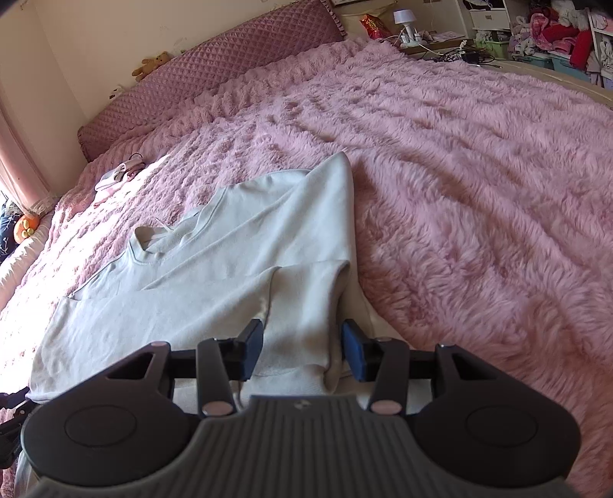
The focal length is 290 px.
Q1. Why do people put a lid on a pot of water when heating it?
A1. A lid traps heat and steam, so the water boils faster.

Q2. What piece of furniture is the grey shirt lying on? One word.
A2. Bed

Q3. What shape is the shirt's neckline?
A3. Round

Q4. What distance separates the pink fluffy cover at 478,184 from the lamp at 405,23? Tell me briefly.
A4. The distance is about 132.7 cm.

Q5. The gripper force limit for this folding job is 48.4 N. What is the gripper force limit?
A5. 48.4 N

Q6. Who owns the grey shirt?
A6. I can't tell from the photo who owns it.

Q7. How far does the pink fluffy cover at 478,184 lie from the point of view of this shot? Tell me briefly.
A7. It's 20.0 cm away.

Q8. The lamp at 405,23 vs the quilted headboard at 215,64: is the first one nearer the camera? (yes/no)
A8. yes

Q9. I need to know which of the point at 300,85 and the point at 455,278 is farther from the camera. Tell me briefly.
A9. The point at 300,85, it's more distant.

